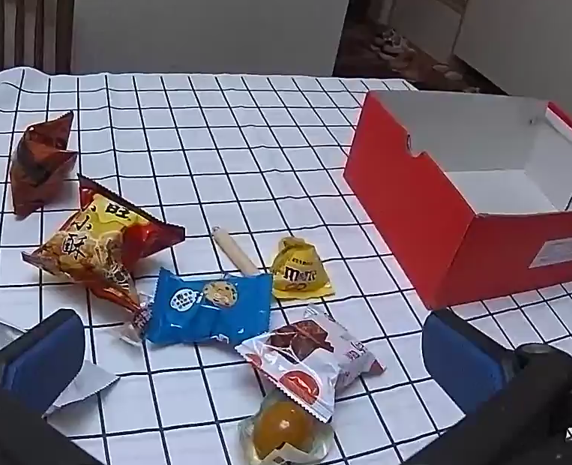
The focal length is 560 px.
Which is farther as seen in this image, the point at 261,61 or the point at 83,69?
the point at 261,61

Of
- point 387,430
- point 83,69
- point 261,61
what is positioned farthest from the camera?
point 261,61

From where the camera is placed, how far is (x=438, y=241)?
46.4 centimetres

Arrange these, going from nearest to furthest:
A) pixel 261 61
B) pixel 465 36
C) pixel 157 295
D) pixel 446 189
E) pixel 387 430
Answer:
pixel 387 430 < pixel 157 295 < pixel 446 189 < pixel 261 61 < pixel 465 36

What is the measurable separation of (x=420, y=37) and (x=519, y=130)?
8.405 feet

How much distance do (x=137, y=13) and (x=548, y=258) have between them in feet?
3.80

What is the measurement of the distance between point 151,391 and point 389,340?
194 millimetres

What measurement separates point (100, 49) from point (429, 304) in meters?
1.14

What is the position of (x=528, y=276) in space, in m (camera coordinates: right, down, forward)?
(0.233, 0.045, 0.503)

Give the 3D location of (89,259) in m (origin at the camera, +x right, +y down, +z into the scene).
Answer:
(-0.142, 0.021, 0.390)

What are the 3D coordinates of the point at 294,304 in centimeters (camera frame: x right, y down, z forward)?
(0.8, 6.0, 46.3)

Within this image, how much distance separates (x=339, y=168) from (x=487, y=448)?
0.58 metres

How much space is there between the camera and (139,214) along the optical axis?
1.380 ft

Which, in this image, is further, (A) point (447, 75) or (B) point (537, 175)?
(A) point (447, 75)

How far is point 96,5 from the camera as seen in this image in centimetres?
122.8

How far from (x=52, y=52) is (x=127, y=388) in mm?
1042

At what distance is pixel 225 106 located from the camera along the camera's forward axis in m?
0.70

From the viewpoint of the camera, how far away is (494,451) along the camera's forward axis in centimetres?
6.9

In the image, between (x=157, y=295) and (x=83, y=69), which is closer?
(x=157, y=295)

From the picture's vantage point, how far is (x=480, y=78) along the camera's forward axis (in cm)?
269.8

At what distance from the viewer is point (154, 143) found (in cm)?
60.6

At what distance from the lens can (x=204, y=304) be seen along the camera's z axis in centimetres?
39.8

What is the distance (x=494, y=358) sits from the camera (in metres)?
0.10
